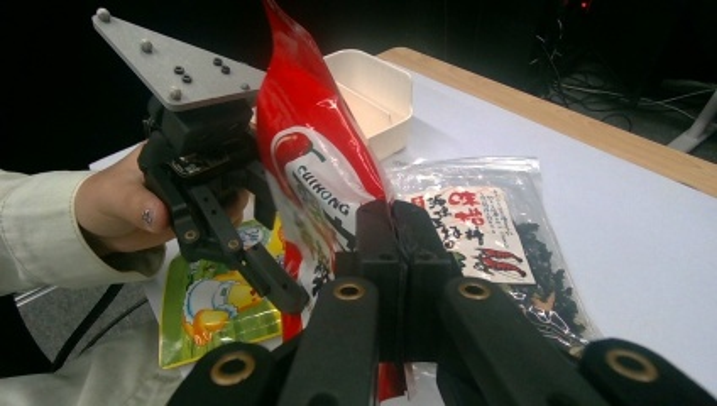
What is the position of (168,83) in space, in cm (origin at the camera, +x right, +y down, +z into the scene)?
(-9.5, -6.0, 18.4)

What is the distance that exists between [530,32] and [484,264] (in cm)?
161.6

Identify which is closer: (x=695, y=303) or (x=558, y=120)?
(x=695, y=303)

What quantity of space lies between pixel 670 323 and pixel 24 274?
50.0 cm

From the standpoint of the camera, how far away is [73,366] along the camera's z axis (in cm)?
36.8

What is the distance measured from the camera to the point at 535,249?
32.4 cm

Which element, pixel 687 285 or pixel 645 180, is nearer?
pixel 687 285

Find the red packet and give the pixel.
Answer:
(311, 161)

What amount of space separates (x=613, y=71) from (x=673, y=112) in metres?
0.32

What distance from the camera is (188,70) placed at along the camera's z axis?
0.632ft

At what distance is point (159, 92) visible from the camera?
180mm

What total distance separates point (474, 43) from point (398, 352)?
6.142 ft

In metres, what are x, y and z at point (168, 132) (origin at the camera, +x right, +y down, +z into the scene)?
(-0.106, -0.039, 0.205)

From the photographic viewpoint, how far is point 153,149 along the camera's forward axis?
8.41 inches

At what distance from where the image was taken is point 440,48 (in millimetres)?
1602

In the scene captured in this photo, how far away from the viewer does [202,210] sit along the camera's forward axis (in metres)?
0.20

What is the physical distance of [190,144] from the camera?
0.684ft

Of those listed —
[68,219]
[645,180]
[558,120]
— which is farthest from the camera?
[558,120]
